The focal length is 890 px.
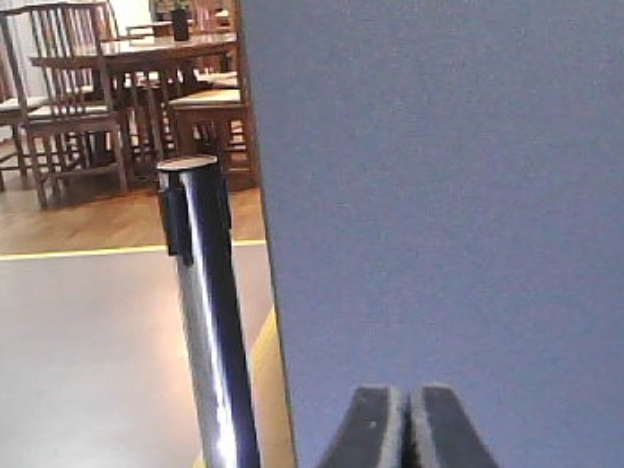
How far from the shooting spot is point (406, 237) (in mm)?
506

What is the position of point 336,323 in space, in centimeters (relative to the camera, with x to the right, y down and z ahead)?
(1.4, 5.3, 52.7)

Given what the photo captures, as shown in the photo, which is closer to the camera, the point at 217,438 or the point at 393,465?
the point at 393,465

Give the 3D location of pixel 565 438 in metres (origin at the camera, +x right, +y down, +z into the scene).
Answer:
(0.154, 0.125, 0.532)

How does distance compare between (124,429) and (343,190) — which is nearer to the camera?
(343,190)

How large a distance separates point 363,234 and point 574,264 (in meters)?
0.123

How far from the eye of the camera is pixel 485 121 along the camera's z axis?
1.572 feet

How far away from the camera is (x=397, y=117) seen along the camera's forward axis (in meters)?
0.485

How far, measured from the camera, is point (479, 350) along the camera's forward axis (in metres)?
0.521

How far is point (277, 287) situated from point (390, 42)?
6.19 inches

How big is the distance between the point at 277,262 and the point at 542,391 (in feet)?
0.579

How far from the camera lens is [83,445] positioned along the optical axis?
2.353 m

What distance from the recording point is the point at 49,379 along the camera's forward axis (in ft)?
9.235

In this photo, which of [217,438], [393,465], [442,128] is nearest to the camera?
[393,465]

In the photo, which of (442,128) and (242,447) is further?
(242,447)

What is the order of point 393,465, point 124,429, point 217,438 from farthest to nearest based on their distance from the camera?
point 124,429, point 217,438, point 393,465

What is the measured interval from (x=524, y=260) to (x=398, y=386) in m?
0.109

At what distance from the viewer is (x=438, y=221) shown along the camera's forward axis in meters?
0.500

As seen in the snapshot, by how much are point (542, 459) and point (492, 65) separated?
0.245 meters

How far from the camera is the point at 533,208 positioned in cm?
49.0

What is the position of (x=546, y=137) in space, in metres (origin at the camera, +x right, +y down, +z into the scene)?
(0.128, -0.053, 0.477)

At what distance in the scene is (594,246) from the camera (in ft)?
1.614

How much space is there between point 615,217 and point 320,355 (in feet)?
0.627
